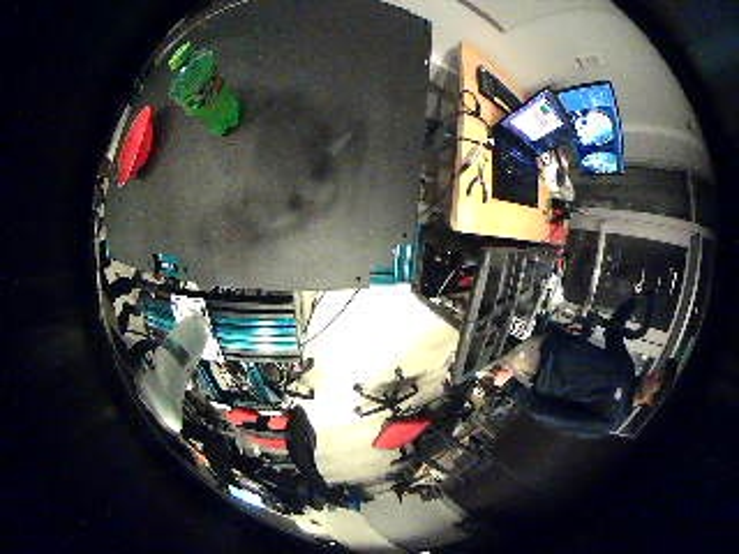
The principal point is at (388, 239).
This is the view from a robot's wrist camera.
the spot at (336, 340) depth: 118.2 centimeters
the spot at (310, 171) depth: 28.5 centimeters
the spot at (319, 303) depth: 107.8 centimeters
